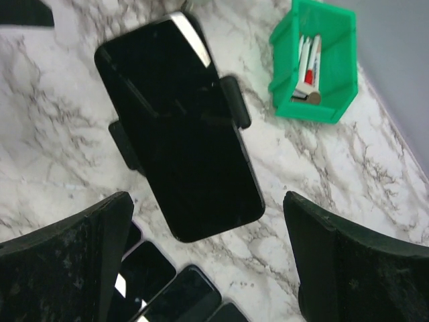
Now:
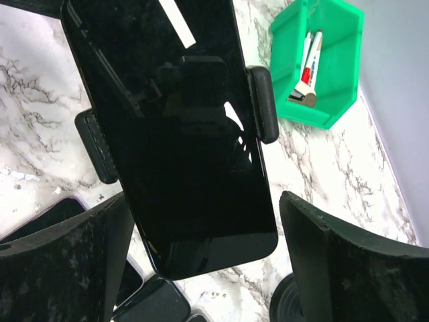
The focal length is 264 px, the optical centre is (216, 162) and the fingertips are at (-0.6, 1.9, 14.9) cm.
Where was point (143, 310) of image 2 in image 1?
[179, 298]
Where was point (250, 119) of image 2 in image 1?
[228, 114]
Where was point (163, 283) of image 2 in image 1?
[194, 273]
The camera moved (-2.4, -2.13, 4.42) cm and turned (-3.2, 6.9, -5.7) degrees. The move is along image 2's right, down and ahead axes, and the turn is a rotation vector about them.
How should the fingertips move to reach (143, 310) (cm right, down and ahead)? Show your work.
In image 1: (179, 298)
Lens distortion: small
With the camera's turn undone = (179, 298) rotated by (3.2, -6.9, 5.7) degrees = (135, 277)
Disparity in y = 277 - 310 = -33 px
Pixels from centre = 277 - 162 = 115 px
Depth = (focal length · move down - pixels from centre · move ahead) / disparity = (264 · (-2.13) - 115 · 4.42) / (-33) = (-562.32 - 508.3) / (-33) = -1070.62 / (-33) = 32.4 cm
Right of the camera ≈ -9.1 cm
Down from the camera ≈ 18.4 cm
Offset = (right, down, depth) - fingertips = (-9.1, 18.4, 32.4) - (-0.6, 1.9, 14.9) = (-8.5, 16.5, 17.5) cm
Between the fingers? no
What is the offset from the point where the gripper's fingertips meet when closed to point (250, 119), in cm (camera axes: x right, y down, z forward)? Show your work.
In image 1: (228, 114)
Lens distortion: small
With the camera's turn undone = (228, 114) rotated by (3.2, -6.9, 5.7) degrees = (202, 98)
Disparity in x = 202 - 250 = -48 px
Pixels from centre = 202 - 216 = -14 px
Depth = (focal length · move right - pixels from centre · move ahead) / disparity = (264 · (-2.4) - (-14) · 4.42) / (-48) = (-633.6 - (-61.88)) / (-48) = -571.72 / (-48) = 11.9 cm
Right of the camera = (x - centre x) · depth / focal length = (250 - 216) · 11.9 / 264 = 1.5 cm
Down from the camera = (y - centre y) · depth / focal length = (119 - 162) · 11.9 / 264 = -1.9 cm
Offset = (right, down, depth) - fingertips = (1.5, -1.9, 11.9) - (-0.6, 1.9, 14.9) = (2.1, -3.8, -3.0) cm
Between the fingers? no
